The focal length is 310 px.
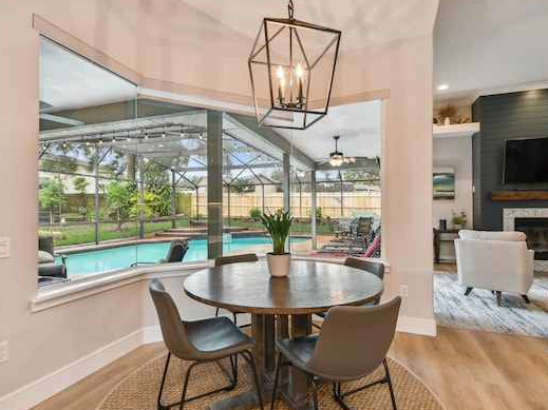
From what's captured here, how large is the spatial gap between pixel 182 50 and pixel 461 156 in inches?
255

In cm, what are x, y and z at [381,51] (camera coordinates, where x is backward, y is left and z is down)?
(-329, -113, -162)

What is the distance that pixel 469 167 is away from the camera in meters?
6.91

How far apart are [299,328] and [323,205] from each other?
244 centimetres

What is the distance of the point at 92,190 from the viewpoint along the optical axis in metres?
2.89

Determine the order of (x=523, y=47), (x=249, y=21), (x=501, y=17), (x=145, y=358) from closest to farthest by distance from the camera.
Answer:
(x=145, y=358)
(x=249, y=21)
(x=501, y=17)
(x=523, y=47)

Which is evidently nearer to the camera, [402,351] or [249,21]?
[402,351]

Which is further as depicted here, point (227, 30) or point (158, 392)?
point (227, 30)

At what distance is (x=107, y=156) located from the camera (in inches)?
120

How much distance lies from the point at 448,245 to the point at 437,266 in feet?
2.64

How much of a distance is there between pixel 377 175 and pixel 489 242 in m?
1.72

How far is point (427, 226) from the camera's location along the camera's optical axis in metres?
3.09

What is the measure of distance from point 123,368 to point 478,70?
6504 mm

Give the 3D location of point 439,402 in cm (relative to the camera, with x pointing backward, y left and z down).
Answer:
(-196, -107, 127)

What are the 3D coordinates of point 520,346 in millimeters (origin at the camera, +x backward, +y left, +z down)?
(-2792, -2240, 1292)

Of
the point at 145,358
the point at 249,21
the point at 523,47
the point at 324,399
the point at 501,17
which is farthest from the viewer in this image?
the point at 523,47

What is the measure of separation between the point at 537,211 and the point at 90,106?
295 inches

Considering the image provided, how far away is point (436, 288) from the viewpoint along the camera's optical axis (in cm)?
482

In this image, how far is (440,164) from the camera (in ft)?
23.3

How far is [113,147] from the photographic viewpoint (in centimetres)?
308

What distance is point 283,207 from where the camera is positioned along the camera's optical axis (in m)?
3.95

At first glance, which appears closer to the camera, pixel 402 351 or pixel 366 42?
pixel 402 351

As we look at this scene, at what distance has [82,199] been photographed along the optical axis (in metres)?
2.78
